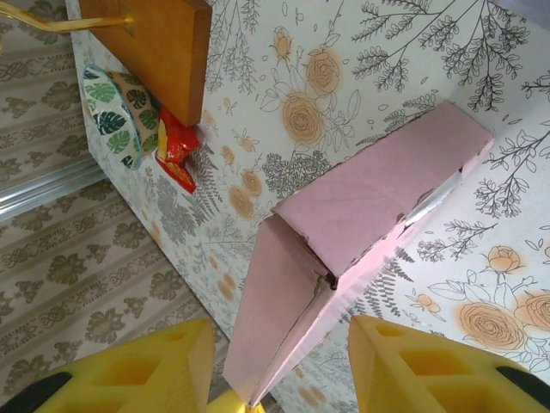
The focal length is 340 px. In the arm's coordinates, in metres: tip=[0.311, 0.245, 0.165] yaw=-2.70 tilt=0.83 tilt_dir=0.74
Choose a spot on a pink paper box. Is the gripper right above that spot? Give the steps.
Pink paper box: pixel (329, 237)
Spot straight below the gripper: (325, 295)
Offset right in the picture: about -0.008 m
Offset up in the picture: about 0.014 m
Picture right, in the arm's axes = (cos(yaw), sin(yaw)) = (cos(-2.70), sin(-2.70)) = (-0.904, -0.427)
Picture up, in the arm's axes = (-sin(yaw), cos(yaw)) = (0.427, -0.904)
Move = offset right * picture right + offset up * picture up = -0.008 * (-0.904, -0.427) + 0.014 * (0.427, -0.904) = (0.013, -0.009) m
Goal = tip + move = (0.311, 0.245) + (0.013, -0.009) = (0.324, 0.236) m
Length of the move = sqrt(0.013^2 + (-0.009)^2) = 0.016 m
Lined up (within 0.02 m)? 0.016 < 0.02, so yes
